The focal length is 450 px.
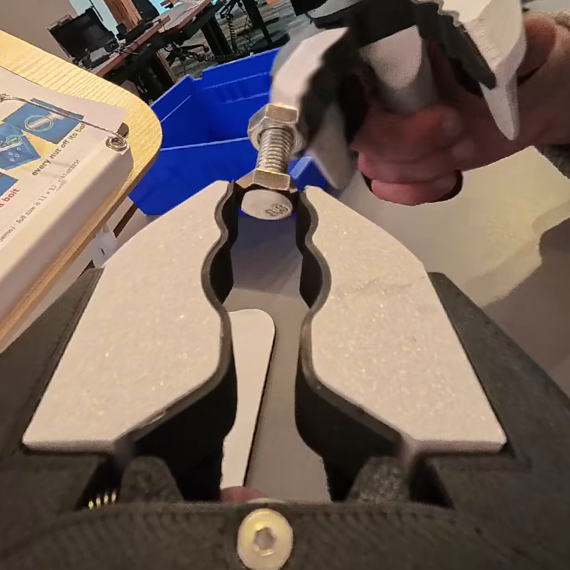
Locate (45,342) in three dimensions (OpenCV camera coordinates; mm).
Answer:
(-41, 9, 78)

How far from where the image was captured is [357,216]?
11.0 cm

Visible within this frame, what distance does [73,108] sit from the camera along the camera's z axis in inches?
10.65

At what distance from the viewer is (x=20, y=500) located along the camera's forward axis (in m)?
0.059

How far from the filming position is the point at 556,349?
0.256 m

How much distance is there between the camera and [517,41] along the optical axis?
0.125 metres

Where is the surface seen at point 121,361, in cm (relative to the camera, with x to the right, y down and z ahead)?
(-2.7, 1.2, 7.5)

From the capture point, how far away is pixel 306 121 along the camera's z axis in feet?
0.480

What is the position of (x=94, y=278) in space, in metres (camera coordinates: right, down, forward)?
(-0.039, -0.002, 0.091)

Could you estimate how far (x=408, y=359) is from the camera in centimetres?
7.8

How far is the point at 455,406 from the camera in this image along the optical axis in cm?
7.1

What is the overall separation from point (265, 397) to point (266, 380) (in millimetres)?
12

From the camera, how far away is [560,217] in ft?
1.025

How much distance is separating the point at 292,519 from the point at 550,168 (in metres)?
0.375
